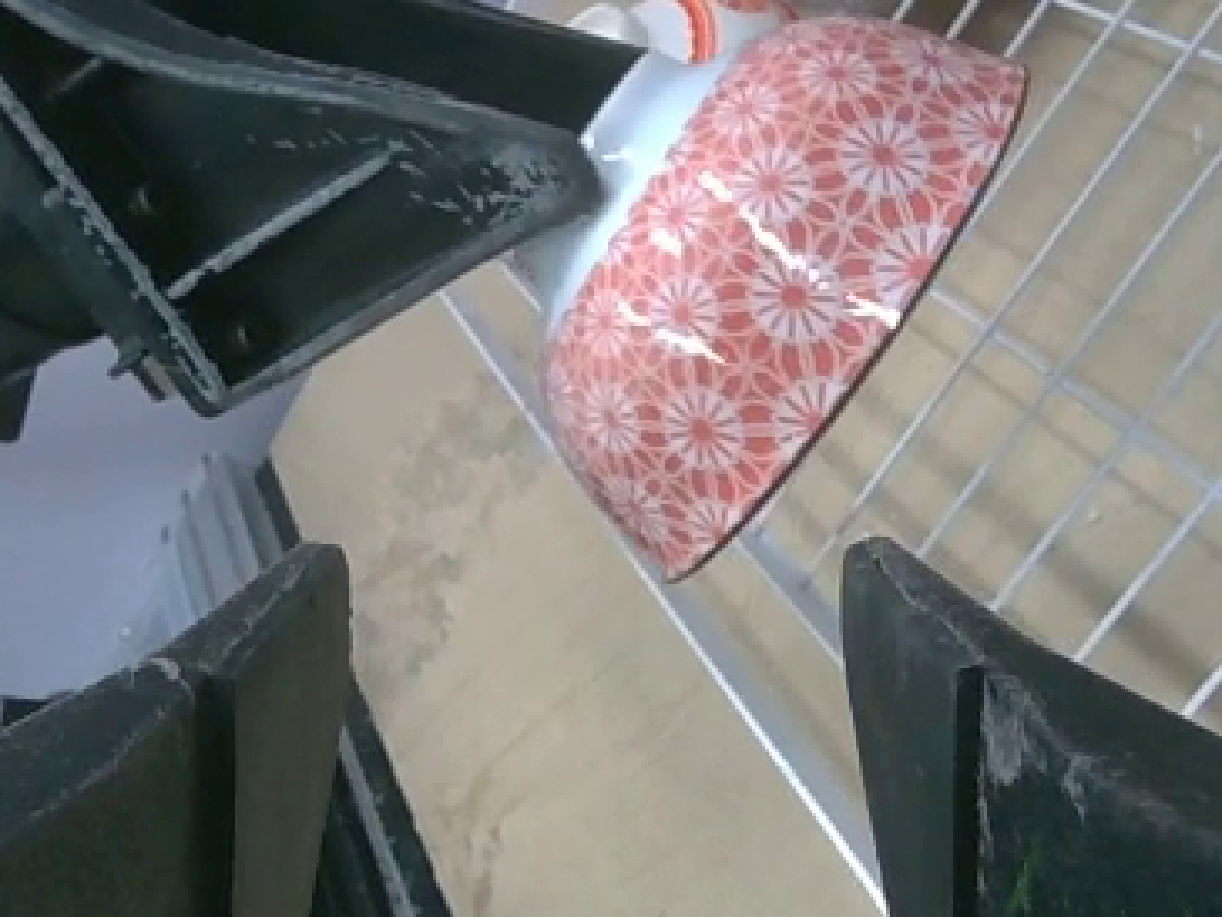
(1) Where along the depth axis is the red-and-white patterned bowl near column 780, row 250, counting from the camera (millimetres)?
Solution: about 198 mm
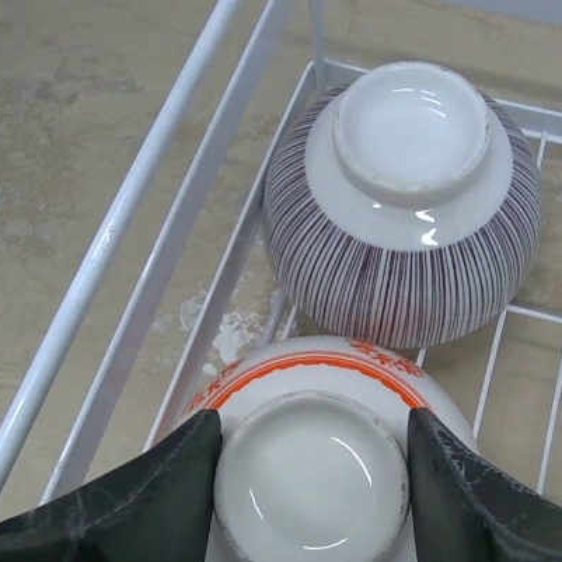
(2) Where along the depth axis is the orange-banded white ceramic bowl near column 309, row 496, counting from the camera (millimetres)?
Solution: about 136 mm
